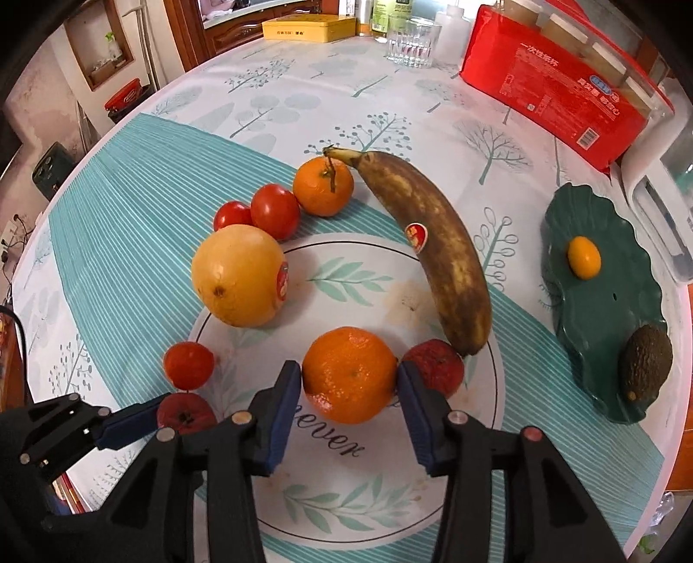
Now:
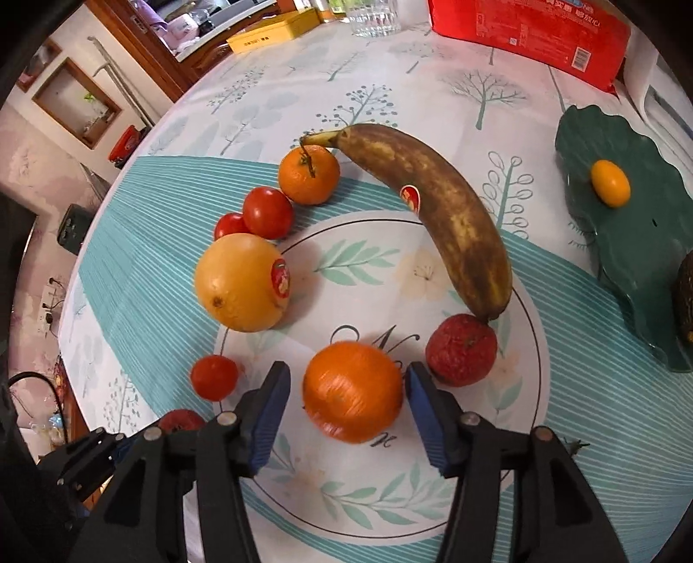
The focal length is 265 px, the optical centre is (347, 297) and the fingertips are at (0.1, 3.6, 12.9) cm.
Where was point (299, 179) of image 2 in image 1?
[317, 189]
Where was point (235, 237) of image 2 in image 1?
[245, 228]
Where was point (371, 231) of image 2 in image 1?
[369, 255]
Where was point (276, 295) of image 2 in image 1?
[276, 297]
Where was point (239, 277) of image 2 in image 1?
[247, 271]
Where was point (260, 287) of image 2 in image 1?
[265, 285]
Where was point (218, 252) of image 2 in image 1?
[227, 240]
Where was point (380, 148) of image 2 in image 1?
[399, 182]
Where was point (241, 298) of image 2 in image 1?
[243, 292]
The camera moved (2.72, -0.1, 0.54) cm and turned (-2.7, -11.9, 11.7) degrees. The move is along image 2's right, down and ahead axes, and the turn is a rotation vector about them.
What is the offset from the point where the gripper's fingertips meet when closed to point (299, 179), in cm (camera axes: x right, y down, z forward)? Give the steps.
Match in image 1: (317, 189)
Lens distortion: small
Without the rotation = (317, 189) rotated by (2.7, 11.9, -11.7) degrees = (349, 178)
Parallax in x = 349 - 299 = 50 px
Pixels from centre = 349 - 347 = 2 px
Depth = (focal length * move right - pixels from centre * move ahead) / parallax = (265 * 2.72 - 2 * 0.54) / 50 = (720.8 - 1.08) / 50 = 719.72 / 50 = 14.4 cm
Right of the camera ~ -2.8 cm
Down from the camera ~ -7.0 cm
From the fingertips = (right, down, depth) - fingertips = (-2.8, -7.0, 14.4) - (0.1, 3.6, 12.9) = (-2.9, -10.6, 1.5) cm
Between the fingers? no
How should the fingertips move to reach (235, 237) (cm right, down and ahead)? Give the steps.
Match in image 1: (245, 228)
Lens distortion: small
Without the rotation = (245, 228) rotated by (2.7, 11.9, -11.7) degrees = (291, 235)
Parallax in x = 291 - 235 = 56 px
Pixels from centre = 291 - 347 = -56 px
Depth = (focal length * move right - pixels from centre * move ahead) / parallax = (265 * 2.72 - (-56) * 0.54) / 56 = (720.8 - (-30.24)) / 56 = 751.04 / 56 = 13.4 cm
Right of the camera ~ -6.2 cm
Down from the camera ~ -3.3 cm
From the fingertips = (right, down, depth) - fingertips = (-6.2, -3.3, 13.4) - (0.1, 3.6, 12.9) = (-6.3, -6.9, 0.5) cm
Between the fingers? no
